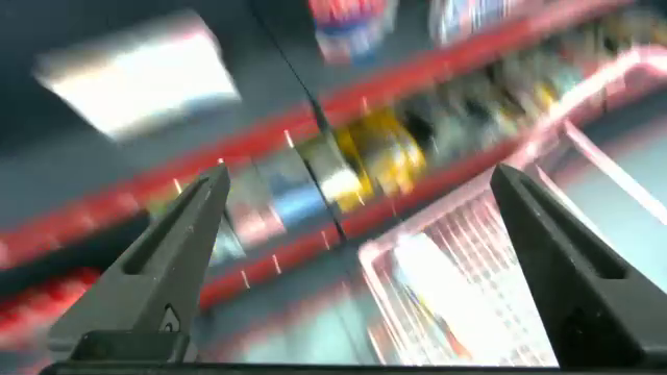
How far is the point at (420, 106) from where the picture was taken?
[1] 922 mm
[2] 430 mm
[1]

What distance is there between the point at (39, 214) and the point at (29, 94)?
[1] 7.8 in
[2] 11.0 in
[2]

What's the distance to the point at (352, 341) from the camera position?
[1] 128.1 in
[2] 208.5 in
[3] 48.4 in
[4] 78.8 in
[3]

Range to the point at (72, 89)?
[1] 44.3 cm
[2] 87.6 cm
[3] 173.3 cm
[1]

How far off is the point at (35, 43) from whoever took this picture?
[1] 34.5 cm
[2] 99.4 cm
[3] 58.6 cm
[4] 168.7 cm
[3]

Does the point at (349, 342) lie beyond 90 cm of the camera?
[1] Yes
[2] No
[1]

